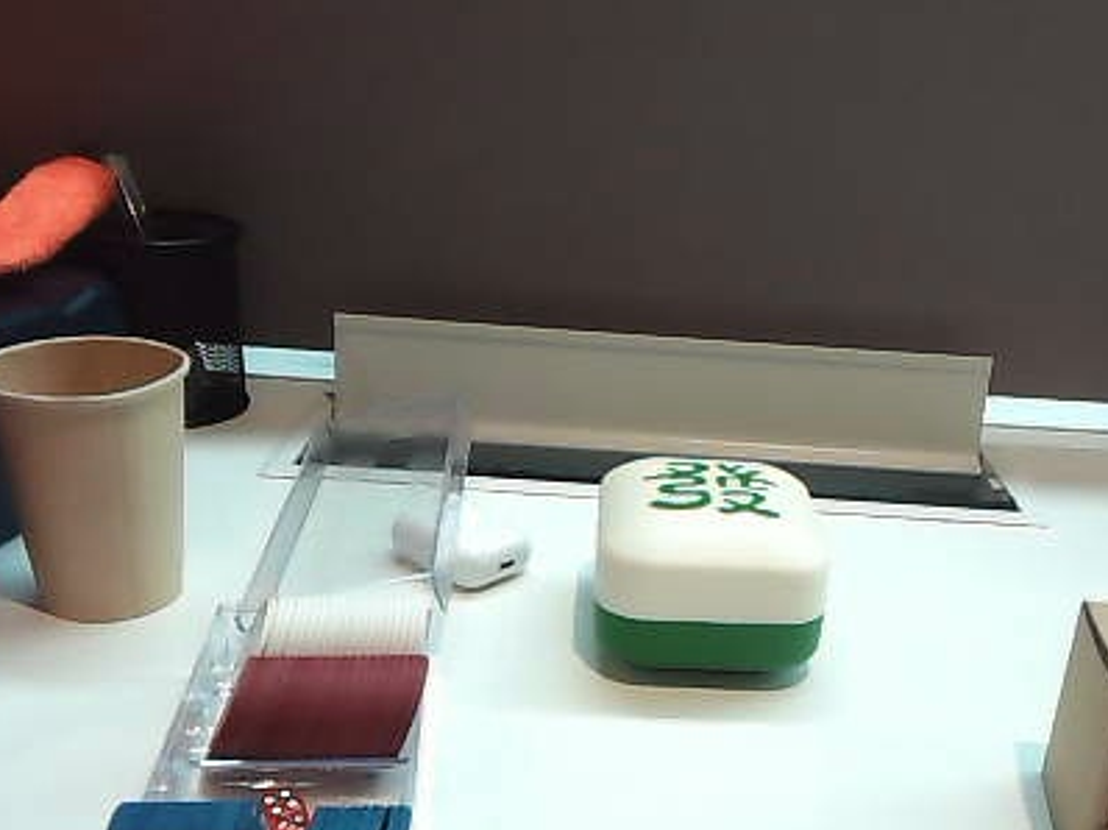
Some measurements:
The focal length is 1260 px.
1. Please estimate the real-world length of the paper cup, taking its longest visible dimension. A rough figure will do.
It's 11cm long.
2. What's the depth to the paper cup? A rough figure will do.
Around 44cm.
